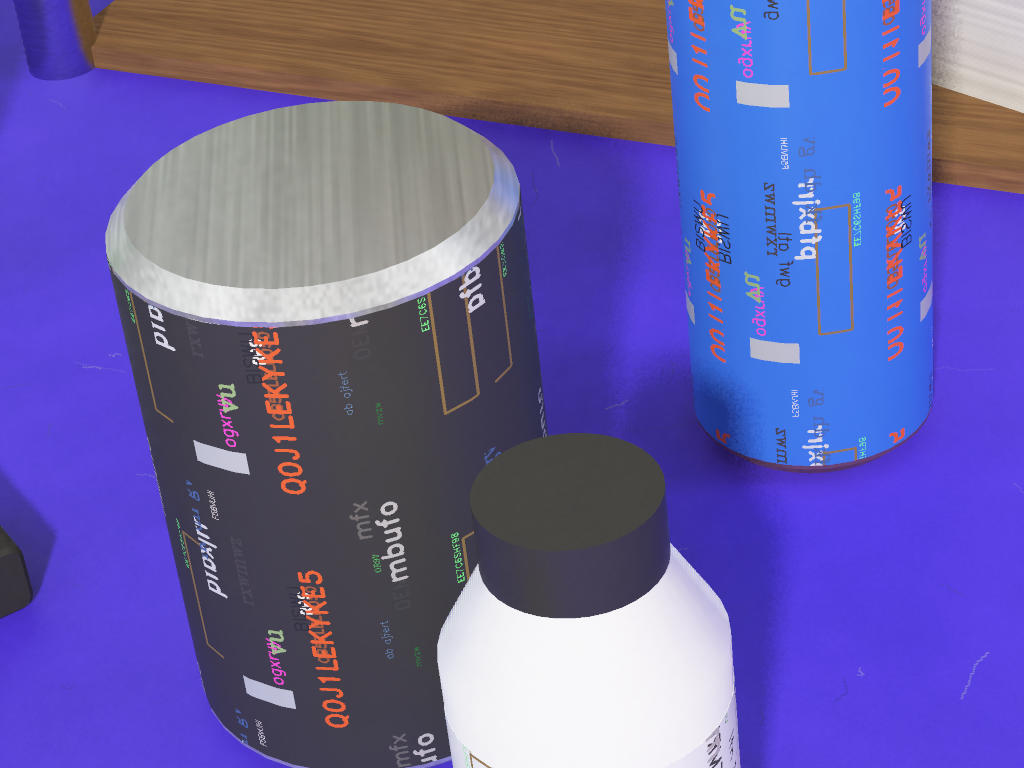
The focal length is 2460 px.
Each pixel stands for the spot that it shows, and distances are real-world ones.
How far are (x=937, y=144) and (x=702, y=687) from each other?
28.8 centimetres

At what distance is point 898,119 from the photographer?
1.604 ft

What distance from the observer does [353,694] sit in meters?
0.452

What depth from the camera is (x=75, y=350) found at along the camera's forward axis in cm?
60.6

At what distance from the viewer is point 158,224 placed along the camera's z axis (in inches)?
16.92

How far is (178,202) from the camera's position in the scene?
1.429 feet

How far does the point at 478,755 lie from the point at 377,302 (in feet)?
0.252

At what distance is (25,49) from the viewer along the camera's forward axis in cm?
73.2

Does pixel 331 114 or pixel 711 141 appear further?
pixel 711 141

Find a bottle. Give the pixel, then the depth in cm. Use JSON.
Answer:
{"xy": [584, 621], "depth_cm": 37.2}

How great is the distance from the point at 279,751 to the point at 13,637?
0.259 ft

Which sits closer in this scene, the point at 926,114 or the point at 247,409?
the point at 247,409

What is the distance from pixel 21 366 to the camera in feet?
1.977

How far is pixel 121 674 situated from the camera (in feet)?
1.646

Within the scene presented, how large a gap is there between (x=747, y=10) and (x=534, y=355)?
3.20 inches

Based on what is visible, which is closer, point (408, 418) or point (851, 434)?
point (408, 418)

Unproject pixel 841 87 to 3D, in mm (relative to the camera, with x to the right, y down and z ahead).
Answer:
(64, -58, 478)

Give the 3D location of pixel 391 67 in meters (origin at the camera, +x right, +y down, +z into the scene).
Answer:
(-0.034, -0.090, 0.702)
